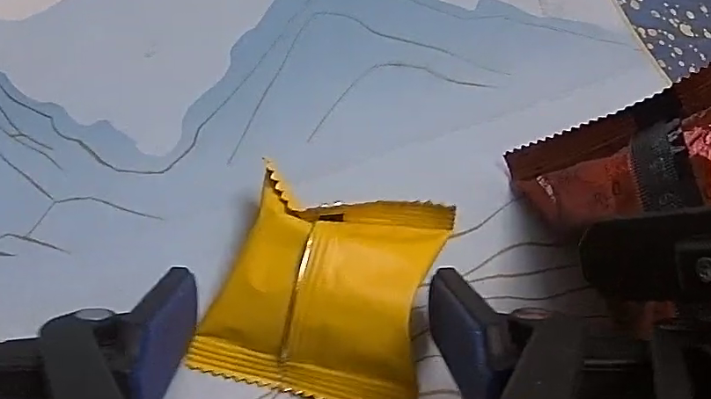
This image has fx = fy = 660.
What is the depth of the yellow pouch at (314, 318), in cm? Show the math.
True span ≈ 4.8 cm
Edges: (297, 392), (341, 205)
Span in pixels = √((341 − 297)² + (392 − 205)²) = 192 px
Depth = focal length × true span ÷ span in pixels = 660 × 4.8 ÷ 192 = 16.5 cm
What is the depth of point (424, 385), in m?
0.16
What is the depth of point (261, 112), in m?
0.20
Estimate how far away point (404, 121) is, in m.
0.20
